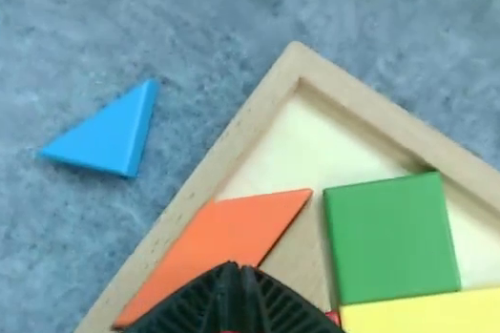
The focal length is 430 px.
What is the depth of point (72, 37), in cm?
15.6
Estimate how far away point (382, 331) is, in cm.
12.3
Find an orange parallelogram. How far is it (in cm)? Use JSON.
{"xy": [223, 240], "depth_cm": 13.3}
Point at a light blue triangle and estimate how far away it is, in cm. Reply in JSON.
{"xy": [105, 136], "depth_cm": 14.1}
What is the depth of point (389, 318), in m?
0.12
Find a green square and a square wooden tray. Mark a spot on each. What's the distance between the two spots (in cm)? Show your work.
Green square: at (390, 237), depth ≈ 12.6 cm
Square wooden tray: at (238, 126), depth ≈ 13.7 cm
Offset in the image plane ≈ 5.7 cm
Depth offset = 13.7 - 12.6 = 1.1 cm
Straight-line distance = √(offset in the image plane² + depth offset²) = √(5.7² + 1.1²) = 5.8 cm
